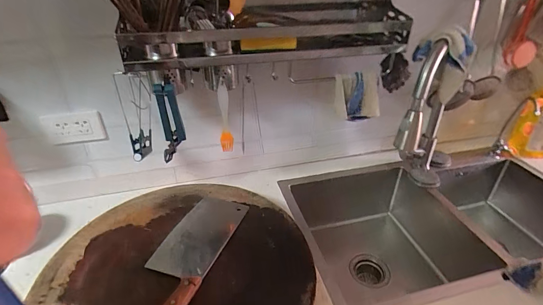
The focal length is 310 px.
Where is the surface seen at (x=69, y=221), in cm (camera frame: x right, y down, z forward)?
(-50.6, 17.2, 77.3)

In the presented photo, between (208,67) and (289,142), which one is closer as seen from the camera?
(208,67)

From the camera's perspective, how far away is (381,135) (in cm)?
94.4

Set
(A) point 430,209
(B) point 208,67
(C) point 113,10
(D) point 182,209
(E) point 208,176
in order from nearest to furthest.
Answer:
(C) point 113,10
(B) point 208,67
(D) point 182,209
(E) point 208,176
(A) point 430,209

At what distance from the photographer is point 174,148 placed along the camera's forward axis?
0.66 m

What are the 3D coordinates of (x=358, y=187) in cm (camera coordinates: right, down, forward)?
(26.2, 10.5, 93.3)

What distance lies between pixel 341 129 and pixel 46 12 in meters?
0.72

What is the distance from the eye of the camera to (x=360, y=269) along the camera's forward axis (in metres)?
0.88

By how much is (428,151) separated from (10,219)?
3.048 ft

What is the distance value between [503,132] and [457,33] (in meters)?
0.55

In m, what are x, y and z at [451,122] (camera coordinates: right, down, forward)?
(0.588, -0.097, 1.011)

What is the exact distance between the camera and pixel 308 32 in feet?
1.79

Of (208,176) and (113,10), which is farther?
(208,176)

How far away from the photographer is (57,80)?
670 millimetres

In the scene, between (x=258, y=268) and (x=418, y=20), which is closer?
(x=258, y=268)

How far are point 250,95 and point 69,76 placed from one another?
39.1cm

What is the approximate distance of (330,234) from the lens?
0.97 metres

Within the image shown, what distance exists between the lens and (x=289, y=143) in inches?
35.71

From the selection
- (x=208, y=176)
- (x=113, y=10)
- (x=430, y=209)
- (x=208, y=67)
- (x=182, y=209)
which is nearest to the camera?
(x=113, y=10)

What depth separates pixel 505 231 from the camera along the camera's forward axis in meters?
0.97

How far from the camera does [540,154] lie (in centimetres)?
95.7

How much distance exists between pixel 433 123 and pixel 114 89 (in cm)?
80.1

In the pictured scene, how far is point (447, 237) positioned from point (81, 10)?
1145 mm
